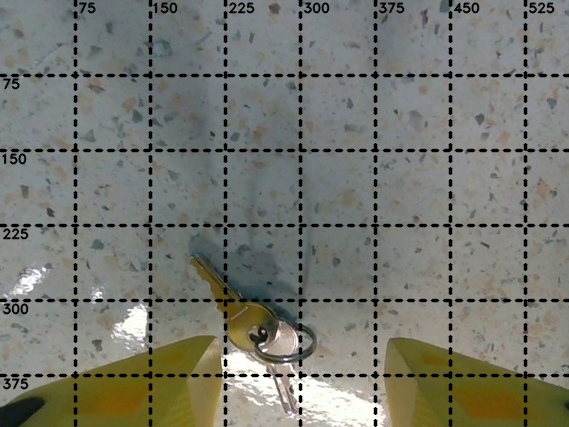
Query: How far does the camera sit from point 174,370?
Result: 2.9 inches.
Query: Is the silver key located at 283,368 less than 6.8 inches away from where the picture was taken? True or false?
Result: True.
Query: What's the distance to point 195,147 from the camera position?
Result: 3.8 inches.
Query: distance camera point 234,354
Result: 4.3 inches.
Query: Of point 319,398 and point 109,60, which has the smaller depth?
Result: Point 109,60.
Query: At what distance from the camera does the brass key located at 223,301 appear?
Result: 4.1 inches.
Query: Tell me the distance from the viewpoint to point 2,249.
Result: 3.9 inches.
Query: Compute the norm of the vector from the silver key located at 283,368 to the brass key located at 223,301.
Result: 1.0 inches.
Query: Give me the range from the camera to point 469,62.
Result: 3.9 inches.
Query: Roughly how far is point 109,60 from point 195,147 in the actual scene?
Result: 1.0 inches.
